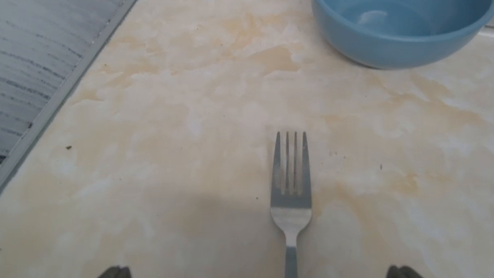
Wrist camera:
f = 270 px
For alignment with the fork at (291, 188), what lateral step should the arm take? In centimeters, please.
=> Right by 2.6 cm
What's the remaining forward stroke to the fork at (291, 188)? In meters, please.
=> 0.058 m
